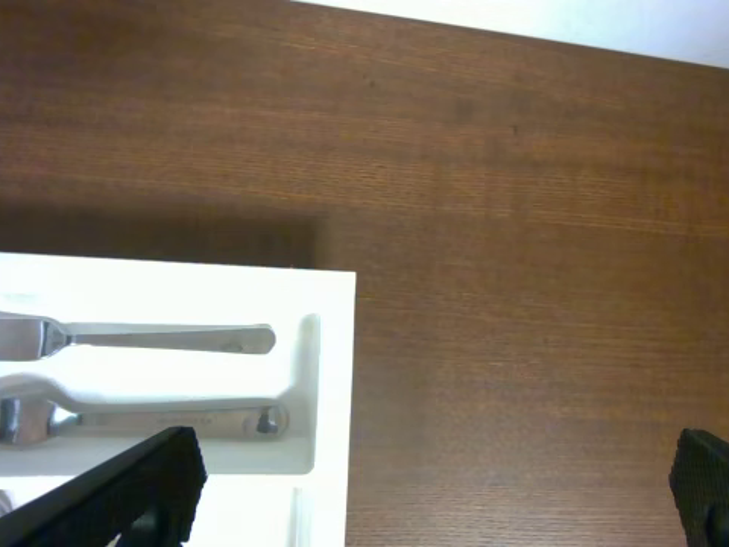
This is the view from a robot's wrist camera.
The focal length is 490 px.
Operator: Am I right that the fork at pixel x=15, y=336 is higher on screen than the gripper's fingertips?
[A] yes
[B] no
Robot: [A] yes
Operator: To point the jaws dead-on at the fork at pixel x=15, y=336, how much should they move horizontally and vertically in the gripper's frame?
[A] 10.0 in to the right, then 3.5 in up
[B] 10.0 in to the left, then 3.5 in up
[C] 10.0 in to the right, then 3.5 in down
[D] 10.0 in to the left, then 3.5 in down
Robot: [D] 10.0 in to the left, then 3.5 in down
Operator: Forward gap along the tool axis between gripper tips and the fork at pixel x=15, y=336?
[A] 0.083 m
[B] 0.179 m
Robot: [B] 0.179 m
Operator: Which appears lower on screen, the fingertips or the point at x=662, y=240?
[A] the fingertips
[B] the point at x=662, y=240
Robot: [A] the fingertips
